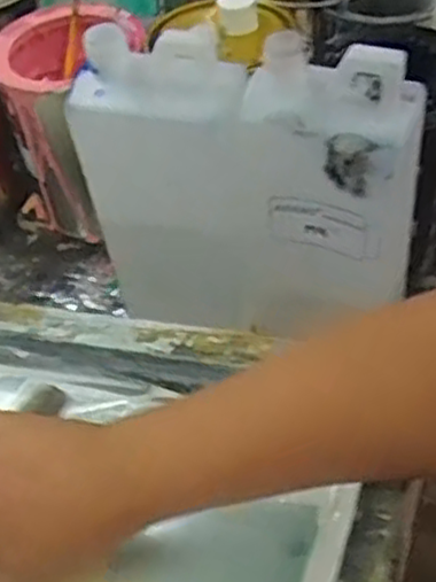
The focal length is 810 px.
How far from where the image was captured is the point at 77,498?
38.6cm

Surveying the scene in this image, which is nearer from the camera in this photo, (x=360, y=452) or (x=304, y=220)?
(x=360, y=452)

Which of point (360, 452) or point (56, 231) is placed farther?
point (56, 231)

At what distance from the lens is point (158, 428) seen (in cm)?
38.0

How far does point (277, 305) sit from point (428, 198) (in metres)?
0.125

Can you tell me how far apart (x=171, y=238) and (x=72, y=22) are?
198mm

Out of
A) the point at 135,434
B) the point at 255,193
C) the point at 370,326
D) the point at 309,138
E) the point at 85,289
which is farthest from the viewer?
the point at 85,289

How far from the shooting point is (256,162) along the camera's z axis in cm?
45.7

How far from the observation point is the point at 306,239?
493mm

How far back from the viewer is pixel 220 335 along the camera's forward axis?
497 mm

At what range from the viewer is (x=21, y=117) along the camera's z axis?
22.59 inches

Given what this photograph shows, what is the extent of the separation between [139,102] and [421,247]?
224 mm

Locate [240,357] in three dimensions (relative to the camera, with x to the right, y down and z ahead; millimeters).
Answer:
(14, 40, 484)

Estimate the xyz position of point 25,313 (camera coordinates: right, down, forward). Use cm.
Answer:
(-12.5, 1.5, 53.8)

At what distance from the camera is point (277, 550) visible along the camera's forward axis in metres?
0.436

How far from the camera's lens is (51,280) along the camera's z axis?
2.130ft

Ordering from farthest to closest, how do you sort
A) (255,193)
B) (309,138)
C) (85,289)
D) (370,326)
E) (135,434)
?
(85,289) > (255,193) > (309,138) > (135,434) > (370,326)

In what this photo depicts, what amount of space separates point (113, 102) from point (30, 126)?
13.7 centimetres

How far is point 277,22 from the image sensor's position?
0.576 meters

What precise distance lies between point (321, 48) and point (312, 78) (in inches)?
5.17

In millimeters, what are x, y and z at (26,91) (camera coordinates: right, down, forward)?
(-126, -132, 549)

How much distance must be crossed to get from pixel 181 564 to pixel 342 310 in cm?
19.1

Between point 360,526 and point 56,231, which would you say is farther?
point 56,231
